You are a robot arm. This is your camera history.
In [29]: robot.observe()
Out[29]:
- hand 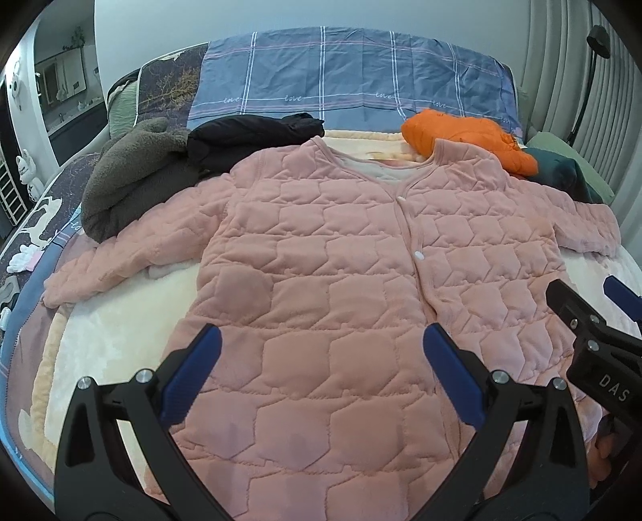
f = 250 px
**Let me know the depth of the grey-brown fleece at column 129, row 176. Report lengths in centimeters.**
I'd estimate 29.5 centimetres.

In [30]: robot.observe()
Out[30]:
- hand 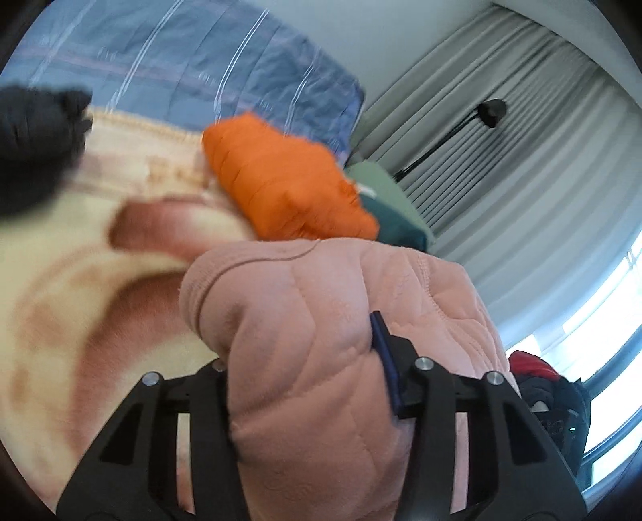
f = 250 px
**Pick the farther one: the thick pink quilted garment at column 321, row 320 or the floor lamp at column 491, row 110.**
The floor lamp.

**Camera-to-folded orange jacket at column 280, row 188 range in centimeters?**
I'd estimate 27.2 centimetres.

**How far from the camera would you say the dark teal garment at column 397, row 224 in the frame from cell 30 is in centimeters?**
I'd say 44.5 centimetres.

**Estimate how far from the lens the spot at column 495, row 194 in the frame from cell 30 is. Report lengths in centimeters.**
That's 95.1 centimetres.

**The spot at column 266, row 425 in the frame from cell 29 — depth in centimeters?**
Around 13.5 centimetres.

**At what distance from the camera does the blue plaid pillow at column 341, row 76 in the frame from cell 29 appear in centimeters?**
Approximately 82.5 centimetres.

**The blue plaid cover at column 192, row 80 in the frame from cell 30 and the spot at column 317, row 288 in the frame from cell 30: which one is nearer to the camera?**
The spot at column 317, row 288 in the frame from cell 30.

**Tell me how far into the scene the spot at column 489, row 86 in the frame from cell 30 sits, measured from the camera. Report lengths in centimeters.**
Close to 88.7 centimetres.

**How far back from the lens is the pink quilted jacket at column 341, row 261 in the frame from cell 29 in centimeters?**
About 24.1 centimetres from the camera.

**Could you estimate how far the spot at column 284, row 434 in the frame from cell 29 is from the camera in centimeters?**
That's 13.1 centimetres.

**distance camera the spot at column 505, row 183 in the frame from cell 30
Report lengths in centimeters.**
That's 91.1 centimetres.

